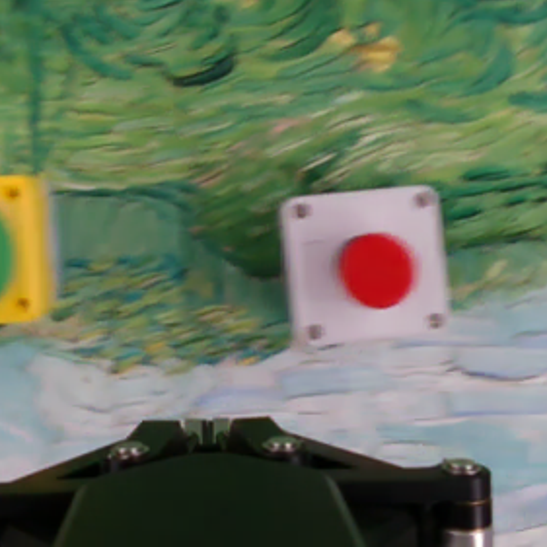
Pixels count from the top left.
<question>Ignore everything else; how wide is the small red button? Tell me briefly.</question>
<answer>About 33 millimetres, judging by the image.</answer>
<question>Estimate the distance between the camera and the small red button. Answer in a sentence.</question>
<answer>The depth is 396 millimetres.</answer>
